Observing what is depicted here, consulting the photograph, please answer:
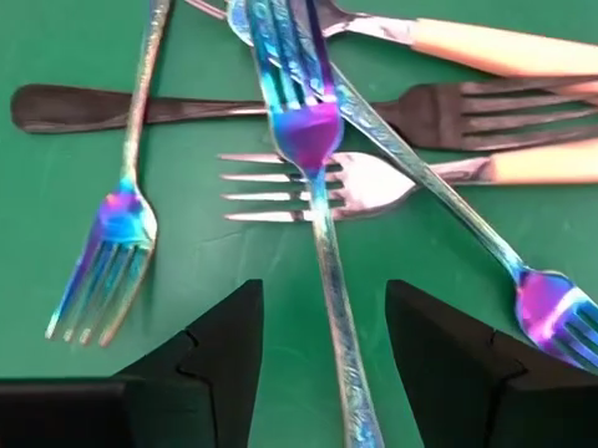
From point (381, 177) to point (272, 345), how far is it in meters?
0.071

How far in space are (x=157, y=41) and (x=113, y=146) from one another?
4.4 centimetres

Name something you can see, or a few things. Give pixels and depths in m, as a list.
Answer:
- shiny iridescent blue fork (314, 187): 0.138 m

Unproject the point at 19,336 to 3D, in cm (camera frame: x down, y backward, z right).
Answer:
(4.1, -14.3, -10.2)

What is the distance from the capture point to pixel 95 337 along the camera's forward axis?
0.143 metres

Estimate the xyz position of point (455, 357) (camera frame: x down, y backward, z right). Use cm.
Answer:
(2.3, -7.0, 2.7)

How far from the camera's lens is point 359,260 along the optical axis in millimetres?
145

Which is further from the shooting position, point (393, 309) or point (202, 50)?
point (202, 50)

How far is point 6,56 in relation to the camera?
6.10 inches

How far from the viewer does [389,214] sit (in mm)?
147

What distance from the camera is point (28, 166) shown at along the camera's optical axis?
0.150m

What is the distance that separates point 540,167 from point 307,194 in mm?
80

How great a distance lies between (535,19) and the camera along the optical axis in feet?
0.509

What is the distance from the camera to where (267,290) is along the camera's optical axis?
144 millimetres

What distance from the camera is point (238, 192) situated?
0.486 feet

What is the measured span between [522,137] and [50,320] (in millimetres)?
183

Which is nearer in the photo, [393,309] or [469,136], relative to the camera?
[393,309]
